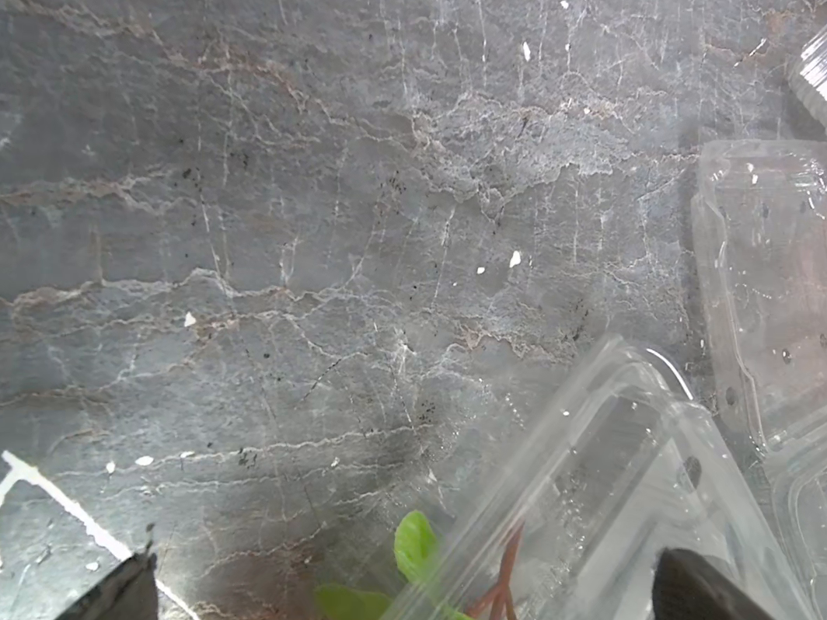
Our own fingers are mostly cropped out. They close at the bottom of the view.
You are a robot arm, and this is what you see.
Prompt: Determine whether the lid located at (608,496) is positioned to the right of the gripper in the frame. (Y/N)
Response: Y

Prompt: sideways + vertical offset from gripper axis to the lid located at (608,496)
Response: 87 millimetres to the right, then 89 millimetres down

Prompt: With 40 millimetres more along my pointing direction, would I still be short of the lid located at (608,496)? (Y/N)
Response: Y

